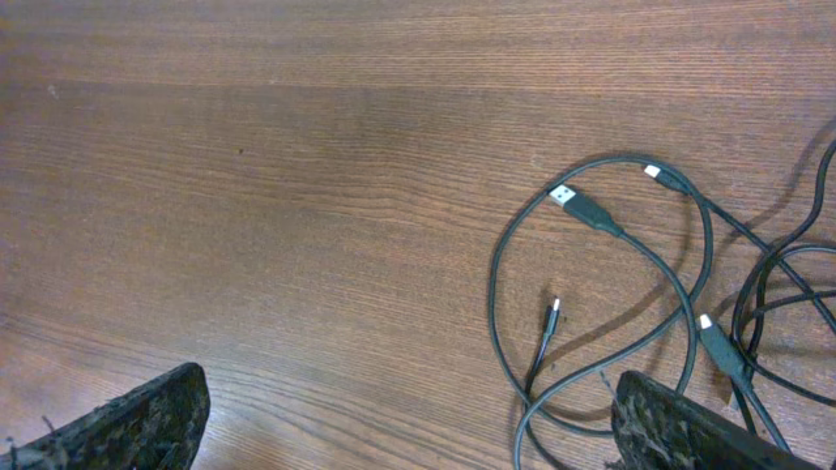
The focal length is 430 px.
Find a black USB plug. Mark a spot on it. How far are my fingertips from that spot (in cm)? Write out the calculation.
Where the fingertips would meet: at (413, 389), depth ≈ 9.5 cm
Black USB plug: at (581, 208), depth ≈ 26.8 cm
Ahead = object depth − fingertip depth = 26.8 − 9.5 = 17.3 cm
Right of the fingertips ≈ 10.7 cm
Down from the fingertips ≈ -5.1 cm
Straight-line distance = √(ahead² + right² + down²) = √(17.3² + 10.7² + (-5.1)²) = 21.0 cm
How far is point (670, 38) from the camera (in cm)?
27.6
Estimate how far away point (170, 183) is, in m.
0.39
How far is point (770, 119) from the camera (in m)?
0.25
